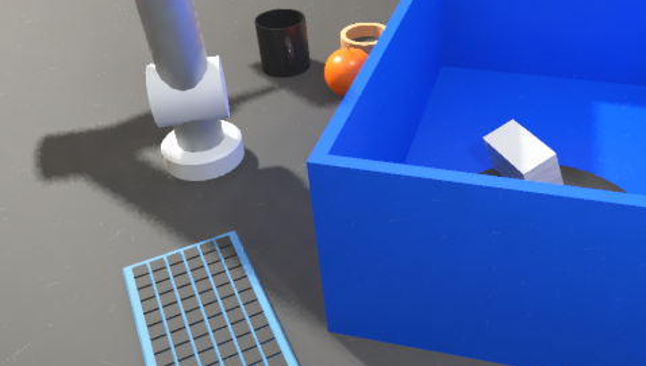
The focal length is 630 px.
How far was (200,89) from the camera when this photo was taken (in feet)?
2.696

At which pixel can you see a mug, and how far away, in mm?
(283, 43), 1062 mm

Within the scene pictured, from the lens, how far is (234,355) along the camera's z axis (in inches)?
25.23

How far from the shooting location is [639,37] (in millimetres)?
938

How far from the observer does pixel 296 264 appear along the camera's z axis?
749 millimetres

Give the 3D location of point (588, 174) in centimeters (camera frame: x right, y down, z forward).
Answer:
(34.3, -1.0, 78.7)

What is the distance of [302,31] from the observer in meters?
1.069

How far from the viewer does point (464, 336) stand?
606 millimetres

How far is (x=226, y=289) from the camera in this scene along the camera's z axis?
27.80 inches

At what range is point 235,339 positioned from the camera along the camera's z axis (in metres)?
0.656

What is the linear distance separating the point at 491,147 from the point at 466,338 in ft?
0.867

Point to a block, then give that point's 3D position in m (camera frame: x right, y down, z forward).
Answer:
[522,155], at (0.236, -0.032, 0.730)

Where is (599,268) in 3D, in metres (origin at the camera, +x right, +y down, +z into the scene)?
(0.226, 0.070, 0.500)
